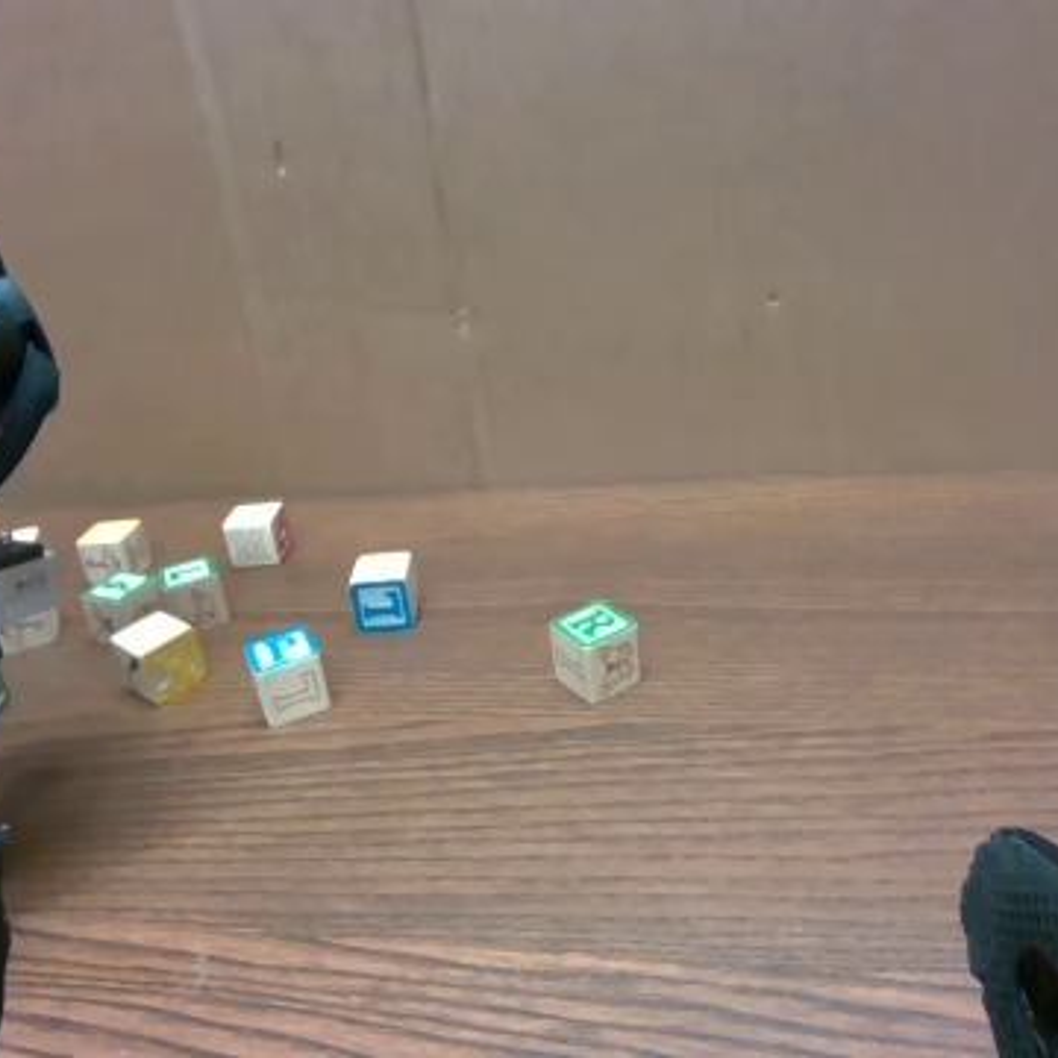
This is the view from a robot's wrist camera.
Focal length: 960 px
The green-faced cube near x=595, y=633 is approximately 3.8 centimeters in width.
